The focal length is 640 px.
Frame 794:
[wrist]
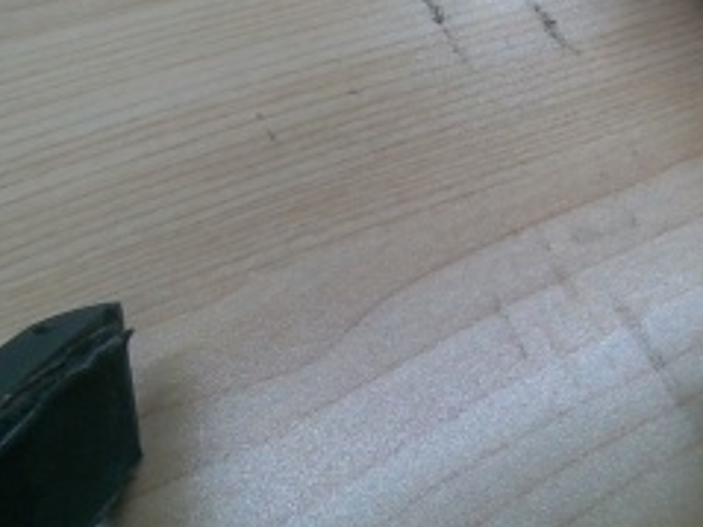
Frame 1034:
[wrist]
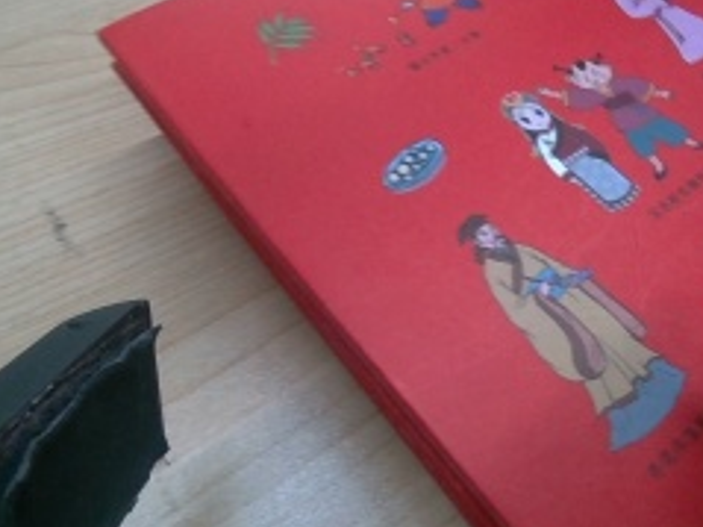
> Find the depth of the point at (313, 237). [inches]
4.2
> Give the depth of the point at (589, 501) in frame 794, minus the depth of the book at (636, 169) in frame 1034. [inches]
-1.2
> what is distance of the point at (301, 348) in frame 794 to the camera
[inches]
4.0
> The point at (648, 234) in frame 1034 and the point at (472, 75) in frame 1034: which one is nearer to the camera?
point at (648, 234) in frame 1034
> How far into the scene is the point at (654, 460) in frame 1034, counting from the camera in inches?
3.5
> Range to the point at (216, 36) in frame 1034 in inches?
5.4
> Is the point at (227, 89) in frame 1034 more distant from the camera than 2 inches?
yes
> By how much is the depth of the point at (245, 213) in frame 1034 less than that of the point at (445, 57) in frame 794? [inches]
0.9
